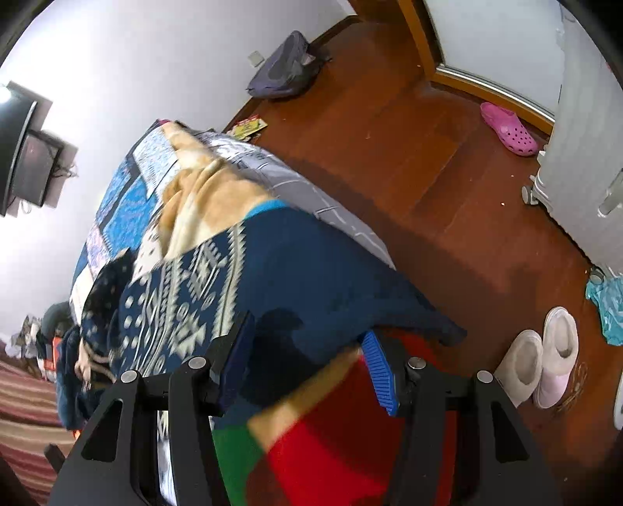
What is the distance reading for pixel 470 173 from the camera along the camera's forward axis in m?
0.54

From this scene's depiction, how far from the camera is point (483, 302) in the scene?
45.6cm

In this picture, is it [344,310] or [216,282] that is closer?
[344,310]

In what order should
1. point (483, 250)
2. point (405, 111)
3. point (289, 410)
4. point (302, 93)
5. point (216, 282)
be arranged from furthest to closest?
point (302, 93)
point (405, 111)
point (483, 250)
point (216, 282)
point (289, 410)

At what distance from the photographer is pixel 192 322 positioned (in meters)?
0.14

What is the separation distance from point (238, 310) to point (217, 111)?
4.884ft

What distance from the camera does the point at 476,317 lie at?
0.46 metres

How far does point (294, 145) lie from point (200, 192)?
0.84 m

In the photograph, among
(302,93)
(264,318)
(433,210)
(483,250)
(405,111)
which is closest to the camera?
(264,318)

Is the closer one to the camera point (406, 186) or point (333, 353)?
point (333, 353)

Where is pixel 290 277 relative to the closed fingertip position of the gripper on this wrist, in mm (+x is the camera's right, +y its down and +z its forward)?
(-8, -26, 2)

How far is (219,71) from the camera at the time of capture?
1.02m

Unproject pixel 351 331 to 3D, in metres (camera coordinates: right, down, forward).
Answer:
(0.021, 0.033, 0.102)

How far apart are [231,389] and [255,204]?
0.516ft

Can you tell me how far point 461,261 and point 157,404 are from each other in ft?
2.09

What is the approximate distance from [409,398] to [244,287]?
107 millimetres

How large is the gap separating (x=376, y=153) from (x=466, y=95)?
18.17 inches

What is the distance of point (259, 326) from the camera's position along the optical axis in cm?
12.0

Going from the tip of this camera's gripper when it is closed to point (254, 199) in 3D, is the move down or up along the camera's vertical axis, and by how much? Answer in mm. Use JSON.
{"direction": "up", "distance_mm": 89}

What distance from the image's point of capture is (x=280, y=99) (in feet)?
3.83

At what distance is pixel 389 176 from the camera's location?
2.261 ft

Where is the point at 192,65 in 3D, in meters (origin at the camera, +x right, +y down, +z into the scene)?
(-0.618, -1.070, 0.908)

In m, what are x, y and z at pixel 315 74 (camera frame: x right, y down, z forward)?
(0.066, -1.028, 1.070)

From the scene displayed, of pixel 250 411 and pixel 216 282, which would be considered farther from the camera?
pixel 216 282

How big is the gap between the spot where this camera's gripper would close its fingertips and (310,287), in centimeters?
2.2

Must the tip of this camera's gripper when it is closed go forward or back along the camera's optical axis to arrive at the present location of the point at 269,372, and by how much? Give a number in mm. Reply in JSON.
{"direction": "back", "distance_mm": 23}

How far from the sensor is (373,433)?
0.09 metres
